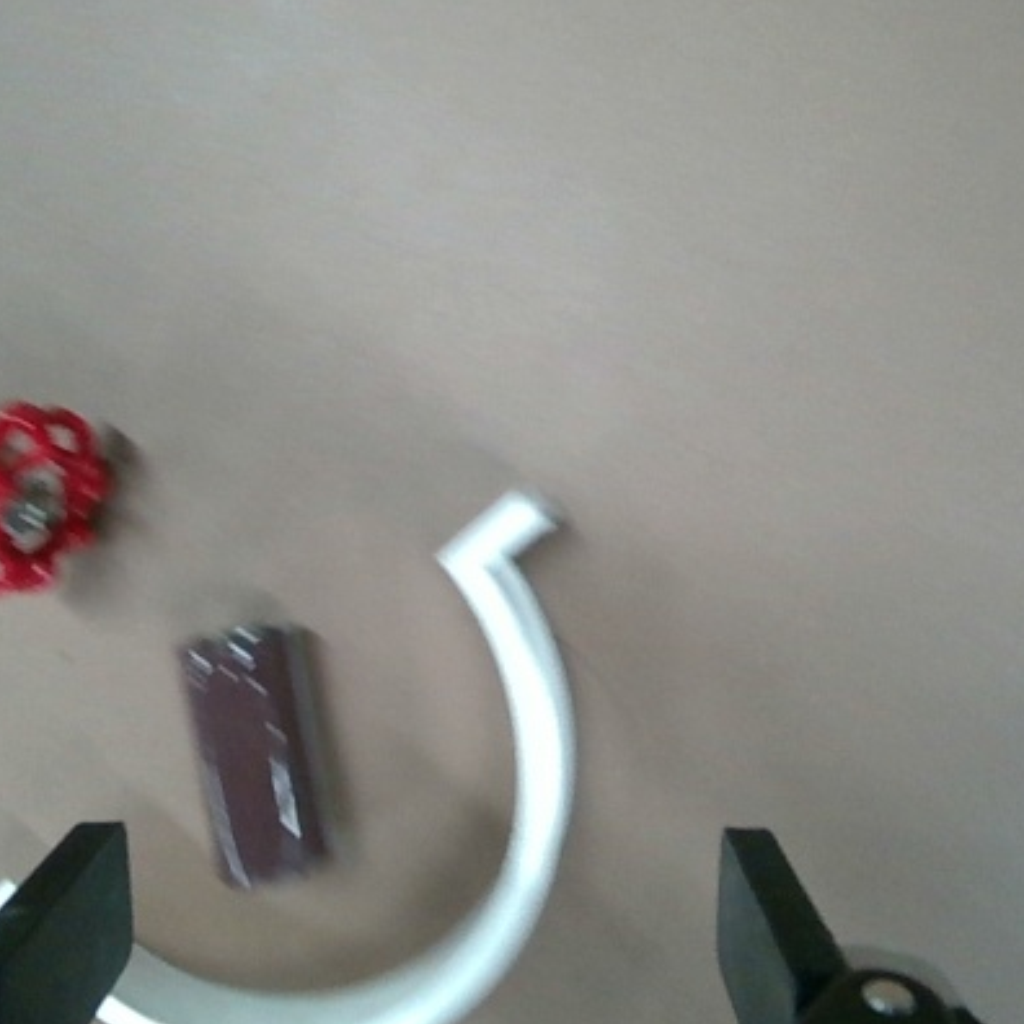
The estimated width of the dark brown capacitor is 2.7 centimetres.
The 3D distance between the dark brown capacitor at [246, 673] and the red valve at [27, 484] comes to 7.1 centimetres.
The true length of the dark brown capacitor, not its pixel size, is 6.3 centimetres.
